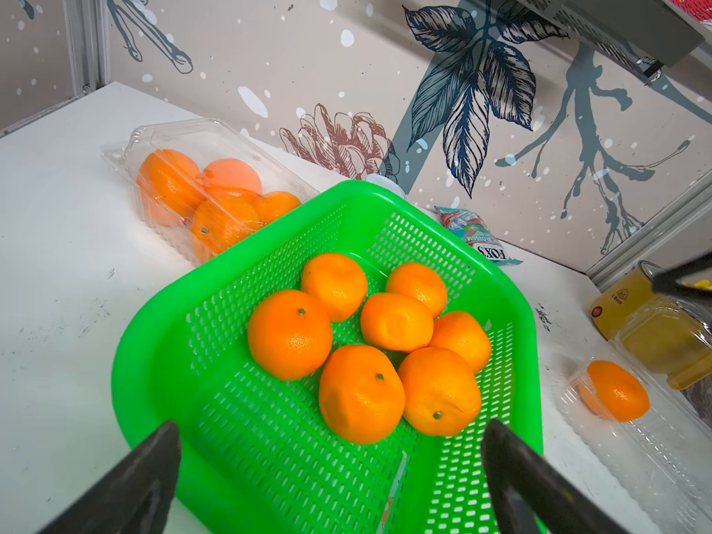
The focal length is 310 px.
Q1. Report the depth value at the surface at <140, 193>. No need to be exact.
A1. approximately 300 millimeters

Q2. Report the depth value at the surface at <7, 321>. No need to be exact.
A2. approximately 215 millimeters

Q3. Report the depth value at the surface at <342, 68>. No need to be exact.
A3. approximately 548 millimeters

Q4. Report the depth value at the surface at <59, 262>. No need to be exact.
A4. approximately 260 millimeters

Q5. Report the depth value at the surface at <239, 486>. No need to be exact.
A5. approximately 219 millimeters

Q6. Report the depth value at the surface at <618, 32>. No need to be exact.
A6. approximately 410 millimeters

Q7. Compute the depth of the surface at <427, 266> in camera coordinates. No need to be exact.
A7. approximately 432 millimeters

